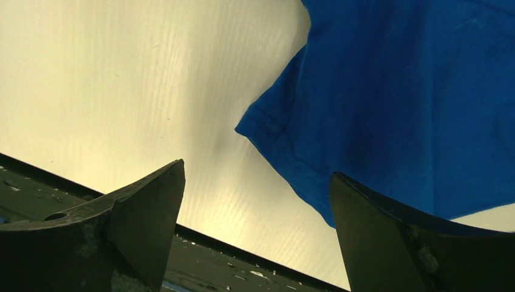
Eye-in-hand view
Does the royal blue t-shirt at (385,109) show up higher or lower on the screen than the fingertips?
Higher

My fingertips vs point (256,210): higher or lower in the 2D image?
Higher

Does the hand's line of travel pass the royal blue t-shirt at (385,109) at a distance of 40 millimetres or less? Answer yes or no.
No

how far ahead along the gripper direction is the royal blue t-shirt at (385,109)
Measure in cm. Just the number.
2.5

